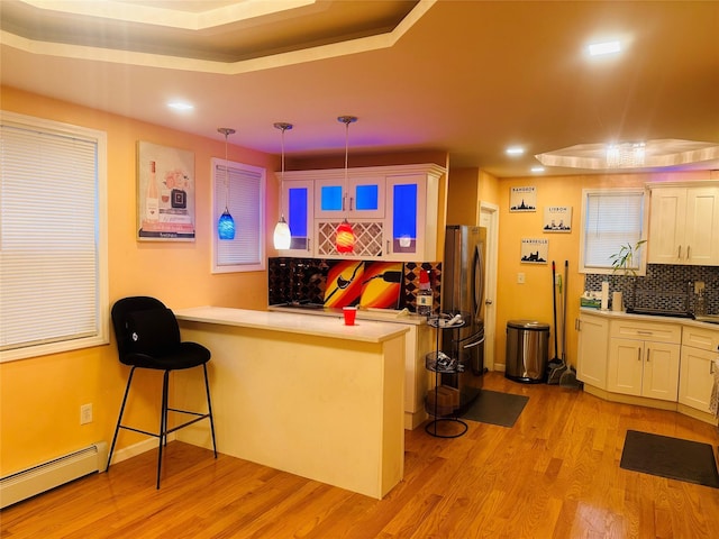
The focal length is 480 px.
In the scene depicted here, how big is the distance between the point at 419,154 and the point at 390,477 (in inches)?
106

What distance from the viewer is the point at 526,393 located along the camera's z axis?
504 centimetres

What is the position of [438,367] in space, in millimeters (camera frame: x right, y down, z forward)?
(640, 794, 3908)

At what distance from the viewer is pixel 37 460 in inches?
114

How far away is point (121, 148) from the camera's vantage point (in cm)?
327

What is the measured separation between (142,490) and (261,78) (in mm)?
2511

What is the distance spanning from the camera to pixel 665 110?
9.43ft

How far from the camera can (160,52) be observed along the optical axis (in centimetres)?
234

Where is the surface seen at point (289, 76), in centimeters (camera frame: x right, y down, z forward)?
(-35, -97, 243)

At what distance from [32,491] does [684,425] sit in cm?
496

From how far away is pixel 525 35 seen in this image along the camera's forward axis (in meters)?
1.86

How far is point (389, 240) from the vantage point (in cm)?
423

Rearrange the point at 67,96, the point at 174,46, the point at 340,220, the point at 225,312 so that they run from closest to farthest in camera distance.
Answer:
the point at 174,46 → the point at 67,96 → the point at 225,312 → the point at 340,220

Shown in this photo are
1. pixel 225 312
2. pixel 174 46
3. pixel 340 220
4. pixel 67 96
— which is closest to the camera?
pixel 174 46

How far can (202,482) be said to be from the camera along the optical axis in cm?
307

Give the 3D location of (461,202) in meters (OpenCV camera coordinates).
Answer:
(1.09, -0.72, 5.21)

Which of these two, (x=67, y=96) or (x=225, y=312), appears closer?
(x=67, y=96)

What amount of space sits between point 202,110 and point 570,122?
2.38 metres

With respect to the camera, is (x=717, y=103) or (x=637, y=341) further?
(x=637, y=341)

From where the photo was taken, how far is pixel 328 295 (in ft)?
15.8

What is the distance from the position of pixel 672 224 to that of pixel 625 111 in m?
2.48

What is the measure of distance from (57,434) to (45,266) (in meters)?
1.03

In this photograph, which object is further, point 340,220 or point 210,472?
point 340,220
